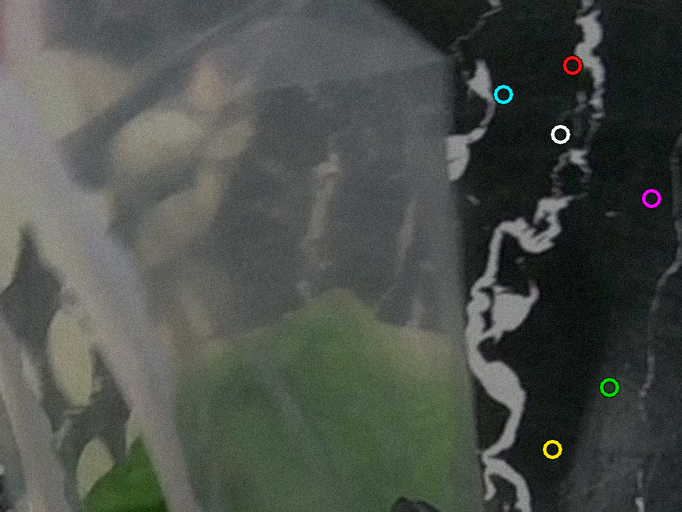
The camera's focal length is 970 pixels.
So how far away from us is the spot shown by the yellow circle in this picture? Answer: 36.8 cm
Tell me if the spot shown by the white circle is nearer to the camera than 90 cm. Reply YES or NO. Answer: YES
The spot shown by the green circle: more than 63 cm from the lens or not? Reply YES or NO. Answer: NO
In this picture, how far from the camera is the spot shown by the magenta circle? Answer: 37.1 cm
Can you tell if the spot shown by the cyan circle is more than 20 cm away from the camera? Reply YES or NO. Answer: YES
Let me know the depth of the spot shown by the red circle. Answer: 38.0 cm
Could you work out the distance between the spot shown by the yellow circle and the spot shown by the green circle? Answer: 3.0 cm
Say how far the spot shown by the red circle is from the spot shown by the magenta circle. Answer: 5.6 cm
